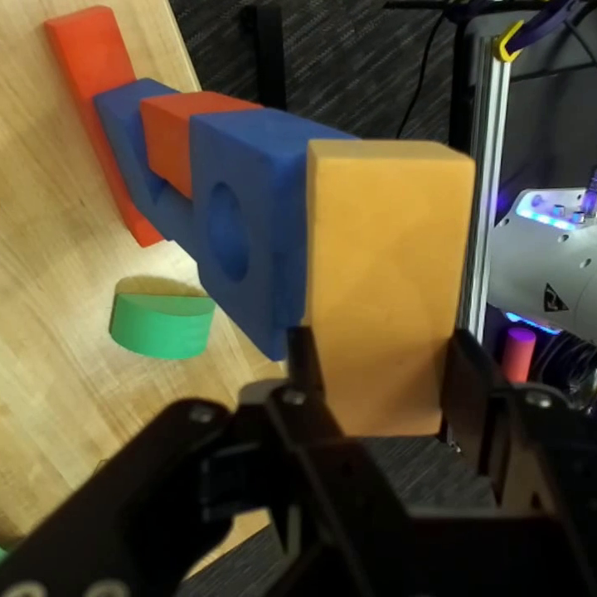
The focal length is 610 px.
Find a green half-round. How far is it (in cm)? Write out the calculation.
Position in the image: (164, 328)
Endpoints: (110, 324), (210, 329)
Size in the image = sqrt((210 - 110)^2 + (329 - 324)^2) = 100 px
Actual size ≈ 7.7 cm
Depth = focal length * actual size / size in the image = 610 * 7.7 / 100 = 47.0 cm
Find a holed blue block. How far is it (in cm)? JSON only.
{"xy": [269, 219], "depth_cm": 19.5}
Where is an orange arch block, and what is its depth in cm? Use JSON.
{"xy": [390, 265], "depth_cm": 16.5}
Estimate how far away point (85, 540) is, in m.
0.09
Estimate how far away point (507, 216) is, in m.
0.78
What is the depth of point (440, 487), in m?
2.72
